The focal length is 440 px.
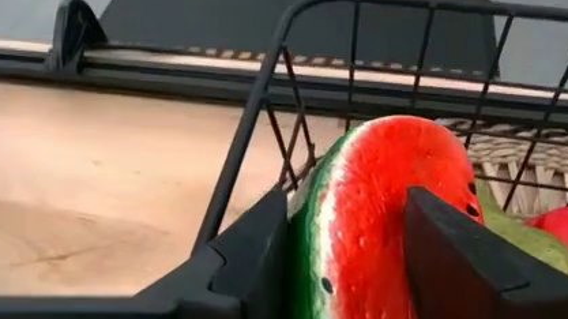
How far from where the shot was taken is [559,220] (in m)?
0.175

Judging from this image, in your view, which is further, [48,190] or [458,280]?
[48,190]

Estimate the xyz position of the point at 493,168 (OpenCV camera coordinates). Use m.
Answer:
(0.126, 0.005, 0.263)

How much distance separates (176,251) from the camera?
0.266m

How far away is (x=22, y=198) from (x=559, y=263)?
306 millimetres

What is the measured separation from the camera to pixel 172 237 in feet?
0.891

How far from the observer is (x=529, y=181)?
0.824 ft

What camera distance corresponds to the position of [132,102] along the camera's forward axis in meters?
0.334

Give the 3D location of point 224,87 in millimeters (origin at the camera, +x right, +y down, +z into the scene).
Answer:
(-42, -50, 307)

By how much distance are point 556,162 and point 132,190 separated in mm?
265

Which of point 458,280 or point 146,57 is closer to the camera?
point 458,280

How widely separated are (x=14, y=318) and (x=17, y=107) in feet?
1.180

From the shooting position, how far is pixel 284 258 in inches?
3.53

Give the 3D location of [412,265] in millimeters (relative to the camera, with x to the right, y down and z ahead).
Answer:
(26, 22, 91)

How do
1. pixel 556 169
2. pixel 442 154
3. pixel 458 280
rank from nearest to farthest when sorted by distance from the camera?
pixel 458 280 → pixel 442 154 → pixel 556 169

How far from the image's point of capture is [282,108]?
1.014 feet

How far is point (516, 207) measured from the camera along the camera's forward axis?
0.827ft

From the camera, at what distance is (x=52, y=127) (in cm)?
32.8

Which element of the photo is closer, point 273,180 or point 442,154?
point 442,154

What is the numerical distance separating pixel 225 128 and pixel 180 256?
0.094m

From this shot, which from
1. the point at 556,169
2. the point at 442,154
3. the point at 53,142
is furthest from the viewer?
the point at 53,142

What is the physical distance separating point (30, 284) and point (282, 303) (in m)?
0.236

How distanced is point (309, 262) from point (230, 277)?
23mm
